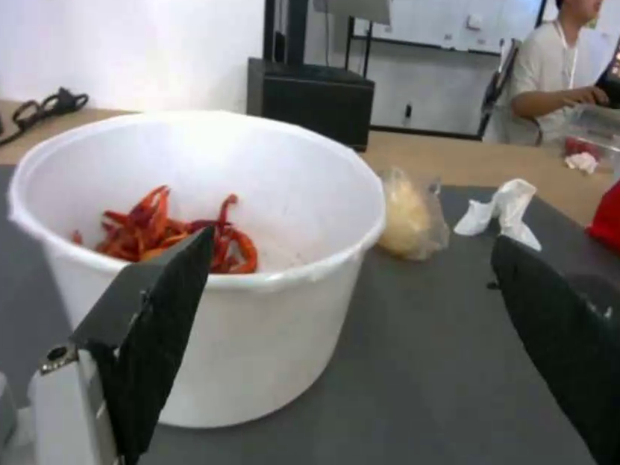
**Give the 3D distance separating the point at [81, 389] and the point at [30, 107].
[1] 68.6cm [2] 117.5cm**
[1]

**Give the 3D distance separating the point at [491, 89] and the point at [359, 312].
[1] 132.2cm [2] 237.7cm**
[2]

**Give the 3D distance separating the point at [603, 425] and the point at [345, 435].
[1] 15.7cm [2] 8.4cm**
[1]

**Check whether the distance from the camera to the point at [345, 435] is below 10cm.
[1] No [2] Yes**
[1]

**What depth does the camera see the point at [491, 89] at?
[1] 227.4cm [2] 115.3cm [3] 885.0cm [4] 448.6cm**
[1]

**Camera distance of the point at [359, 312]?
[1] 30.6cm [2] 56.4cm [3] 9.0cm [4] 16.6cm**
[1]

